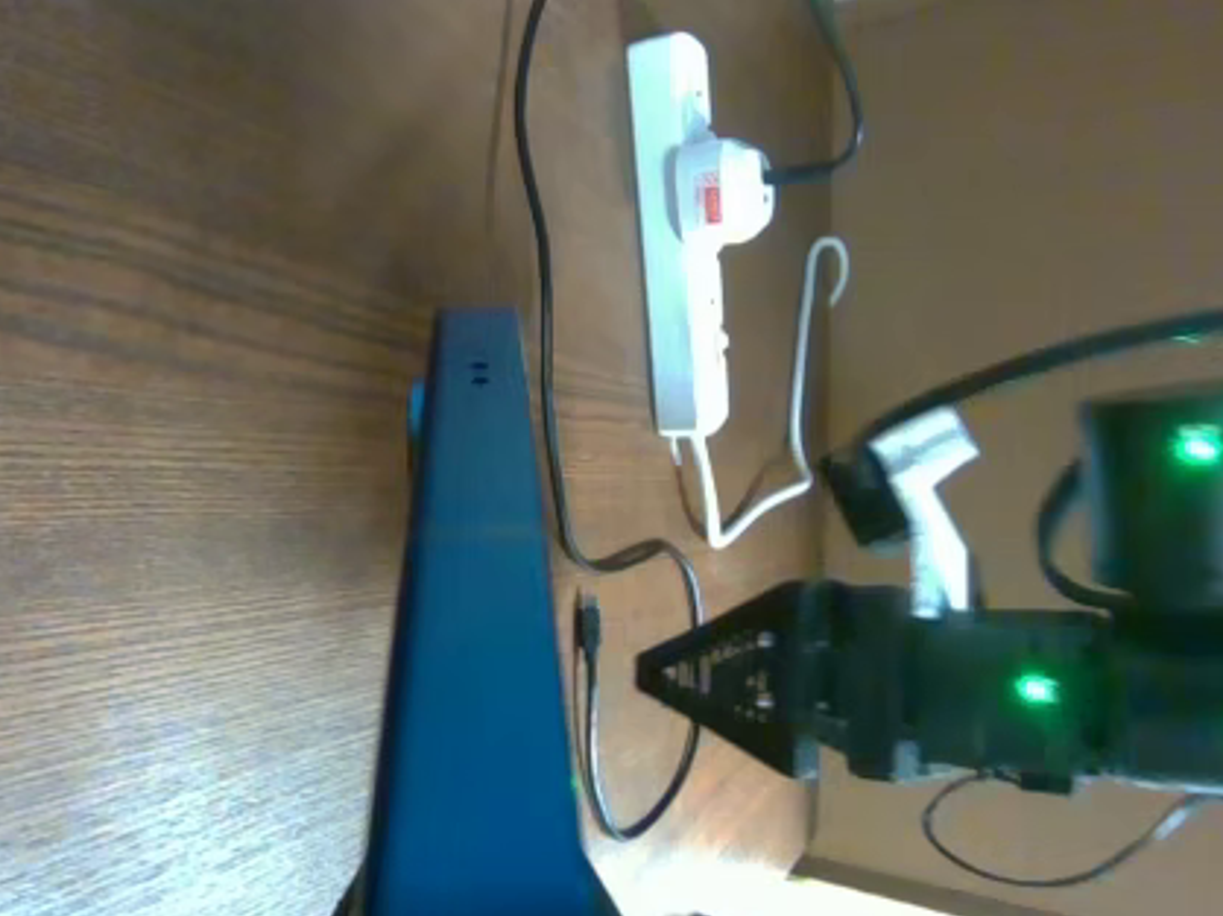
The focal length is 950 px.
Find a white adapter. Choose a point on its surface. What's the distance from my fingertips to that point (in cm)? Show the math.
Where the fingertips would meet: at (474, 862), depth: about 9.5 cm
White adapter: at (706, 200), depth: about 46.5 cm
Ahead = object depth - fingertip depth = 46.5 - 9.5 = 37.0 cm
Right of the fingertips: about 11.0 cm
Down from the fingertips: about -19.3 cm
Straight-line distance = sqrt(ahead^2 + right^2 + down^2) = sqrt(37.0^2 + 11.0^2 + (-19.3)^2) = 43.2 cm
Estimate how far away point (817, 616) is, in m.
0.326
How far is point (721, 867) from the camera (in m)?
0.658
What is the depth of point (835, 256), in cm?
85.7
